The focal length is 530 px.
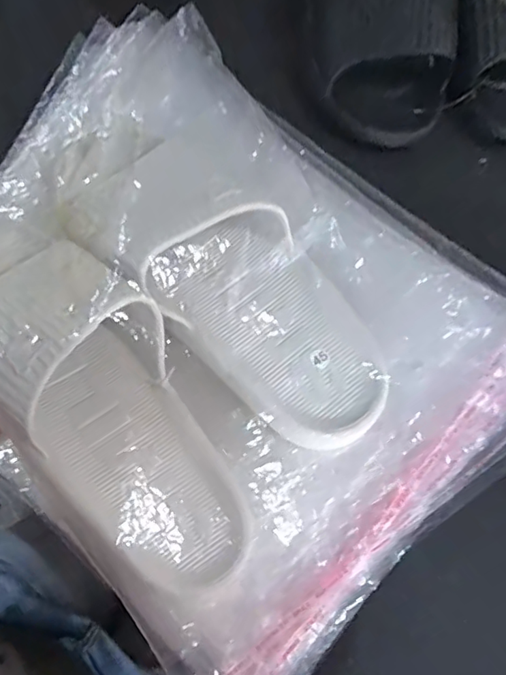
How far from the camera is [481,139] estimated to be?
50.2cm

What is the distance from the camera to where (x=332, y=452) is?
1.166 ft

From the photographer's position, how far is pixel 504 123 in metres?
0.50

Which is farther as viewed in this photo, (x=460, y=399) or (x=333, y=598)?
(x=460, y=399)

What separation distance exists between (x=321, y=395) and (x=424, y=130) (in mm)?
260

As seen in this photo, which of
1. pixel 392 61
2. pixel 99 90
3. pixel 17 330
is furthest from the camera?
pixel 392 61

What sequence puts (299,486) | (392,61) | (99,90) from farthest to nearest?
(392,61) → (99,90) → (299,486)

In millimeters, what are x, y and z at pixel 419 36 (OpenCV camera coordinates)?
(123, -214, 496)

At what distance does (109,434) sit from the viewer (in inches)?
12.59

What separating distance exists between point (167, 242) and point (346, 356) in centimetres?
13.8

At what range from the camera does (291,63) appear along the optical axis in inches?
19.71

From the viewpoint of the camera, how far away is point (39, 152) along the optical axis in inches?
16.76

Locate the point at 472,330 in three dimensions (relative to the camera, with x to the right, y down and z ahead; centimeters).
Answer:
(14.1, 0.5, 37.3)

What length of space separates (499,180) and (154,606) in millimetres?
440

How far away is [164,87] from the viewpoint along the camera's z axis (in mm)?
426

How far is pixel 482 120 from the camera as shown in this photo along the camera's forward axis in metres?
0.50

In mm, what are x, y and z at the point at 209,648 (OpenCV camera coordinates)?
(-27, 198, 293)

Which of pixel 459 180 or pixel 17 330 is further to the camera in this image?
pixel 459 180

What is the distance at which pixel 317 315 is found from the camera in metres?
0.38

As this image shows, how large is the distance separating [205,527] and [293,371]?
12.0cm

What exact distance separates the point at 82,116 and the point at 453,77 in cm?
29.2

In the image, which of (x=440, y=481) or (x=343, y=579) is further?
(x=440, y=481)
